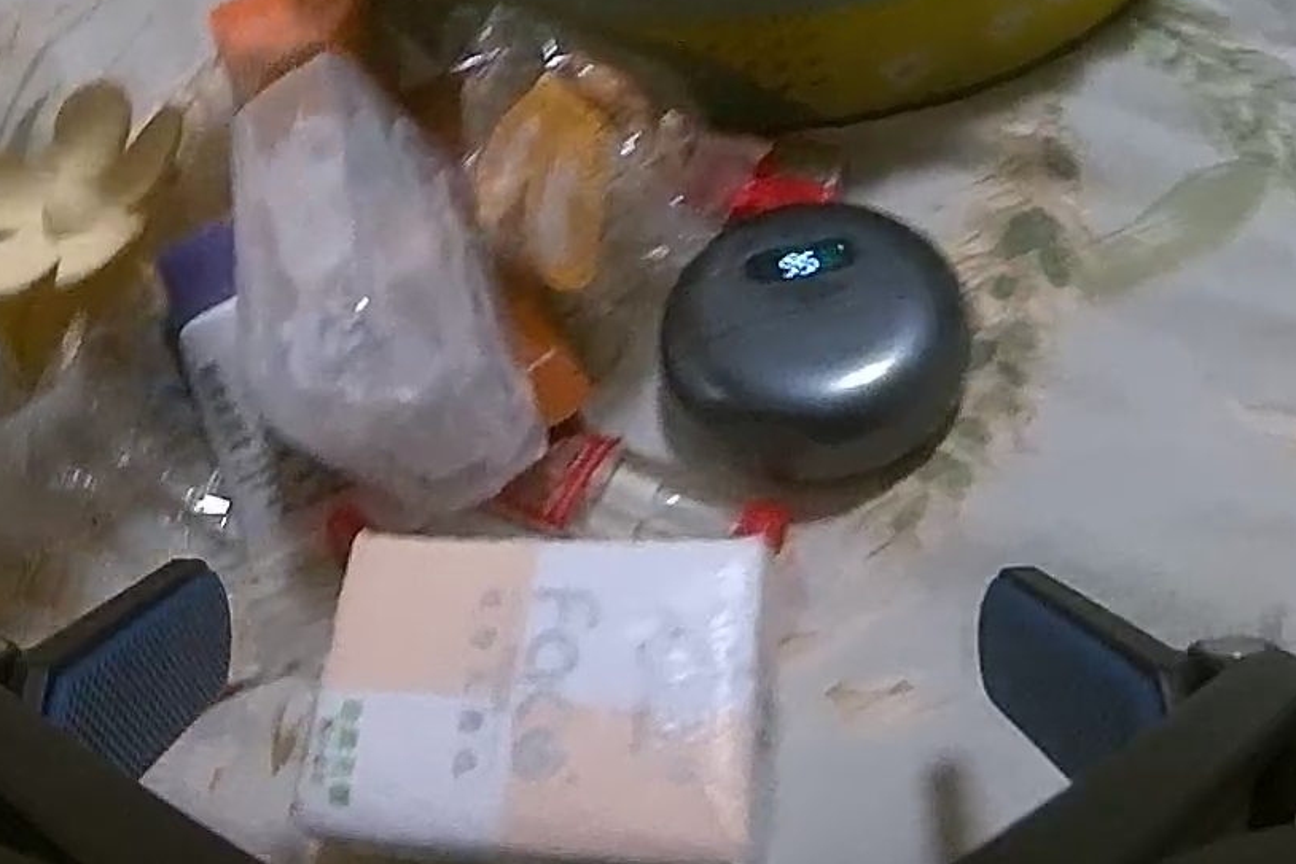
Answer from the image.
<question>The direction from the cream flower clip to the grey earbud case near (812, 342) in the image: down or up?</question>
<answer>down</answer>
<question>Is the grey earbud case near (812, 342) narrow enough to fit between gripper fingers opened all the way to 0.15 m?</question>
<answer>yes</answer>
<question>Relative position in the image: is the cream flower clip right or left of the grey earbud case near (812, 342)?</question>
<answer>left</answer>
